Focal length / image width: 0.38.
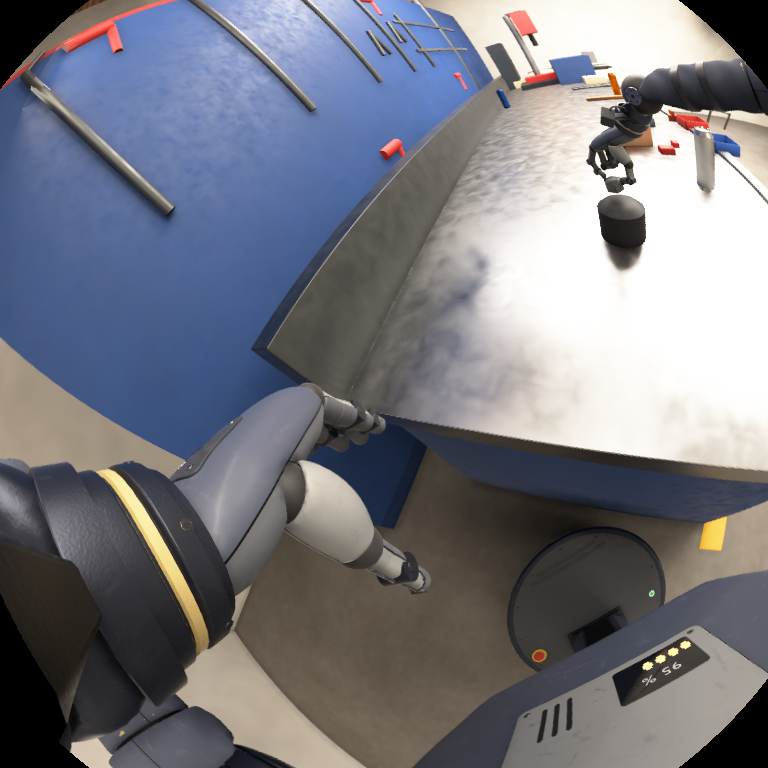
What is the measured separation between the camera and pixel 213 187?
0.580 meters

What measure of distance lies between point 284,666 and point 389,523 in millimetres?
1248

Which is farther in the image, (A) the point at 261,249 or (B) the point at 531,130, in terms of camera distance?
(B) the point at 531,130

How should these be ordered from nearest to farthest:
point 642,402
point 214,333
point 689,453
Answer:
point 689,453 → point 642,402 → point 214,333

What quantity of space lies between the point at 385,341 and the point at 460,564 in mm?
1014

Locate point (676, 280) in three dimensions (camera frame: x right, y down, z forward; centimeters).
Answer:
(53.0, -18.7, 31.3)

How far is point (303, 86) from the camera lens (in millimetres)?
680

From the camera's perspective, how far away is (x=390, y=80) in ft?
3.306

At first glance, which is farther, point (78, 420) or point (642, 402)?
point (78, 420)

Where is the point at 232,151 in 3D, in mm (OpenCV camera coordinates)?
(-449, -689, 587)

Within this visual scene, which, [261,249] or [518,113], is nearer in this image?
[261,249]

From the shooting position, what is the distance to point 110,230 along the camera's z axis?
1.319 ft

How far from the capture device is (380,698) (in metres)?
0.805

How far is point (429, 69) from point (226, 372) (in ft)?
8.422

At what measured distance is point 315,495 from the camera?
0.091 m

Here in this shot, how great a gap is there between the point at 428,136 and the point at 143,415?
1.345 m

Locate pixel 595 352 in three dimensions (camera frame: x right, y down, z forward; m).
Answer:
(0.330, -0.049, 0.370)

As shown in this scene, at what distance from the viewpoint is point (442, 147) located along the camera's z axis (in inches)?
34.31

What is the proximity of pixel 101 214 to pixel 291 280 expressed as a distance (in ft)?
1.978

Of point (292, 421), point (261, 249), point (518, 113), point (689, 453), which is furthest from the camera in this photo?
point (518, 113)

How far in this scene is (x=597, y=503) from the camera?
781 millimetres

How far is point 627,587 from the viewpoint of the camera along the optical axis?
493mm

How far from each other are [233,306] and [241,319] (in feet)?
0.142
